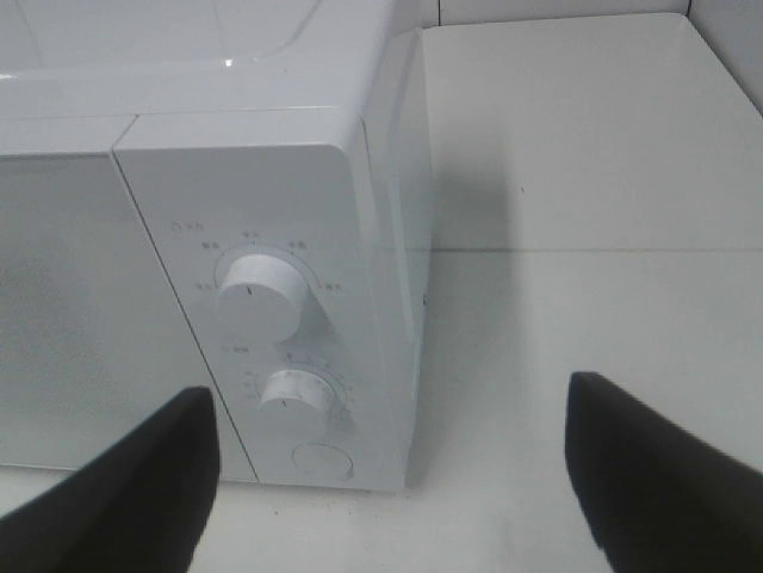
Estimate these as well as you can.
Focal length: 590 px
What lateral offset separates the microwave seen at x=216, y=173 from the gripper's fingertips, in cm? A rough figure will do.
left 6 centimetres
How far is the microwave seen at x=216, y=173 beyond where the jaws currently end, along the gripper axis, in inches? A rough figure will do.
5 inches
